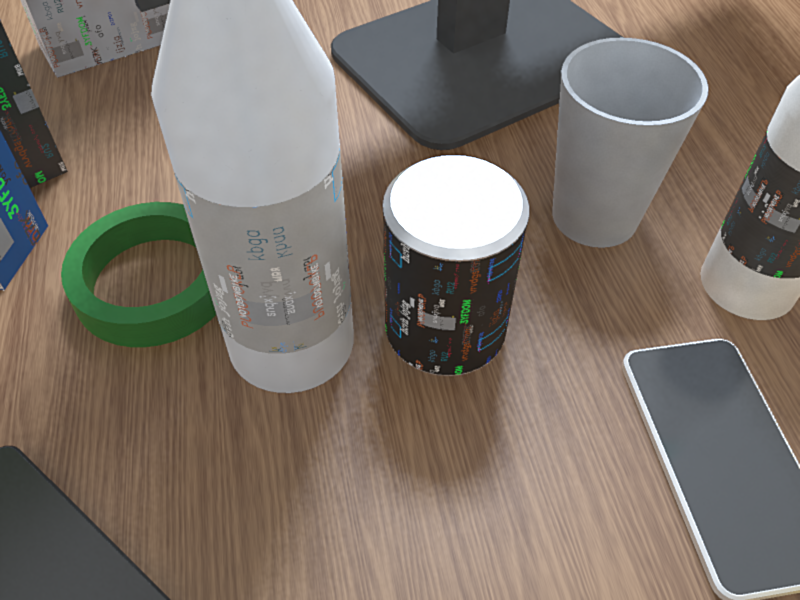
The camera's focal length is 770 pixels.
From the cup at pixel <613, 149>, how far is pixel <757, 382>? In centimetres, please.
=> Approximately 16.1 centimetres
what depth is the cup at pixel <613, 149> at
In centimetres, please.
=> Approximately 44.0 centimetres
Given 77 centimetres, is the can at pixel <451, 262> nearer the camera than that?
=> Yes
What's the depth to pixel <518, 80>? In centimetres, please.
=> Approximately 61.5 centimetres
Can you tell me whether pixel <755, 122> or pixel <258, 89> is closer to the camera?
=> Pixel <258, 89>
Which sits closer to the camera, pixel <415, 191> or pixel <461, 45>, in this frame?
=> Pixel <415, 191>
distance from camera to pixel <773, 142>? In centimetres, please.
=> Approximately 40.4 centimetres
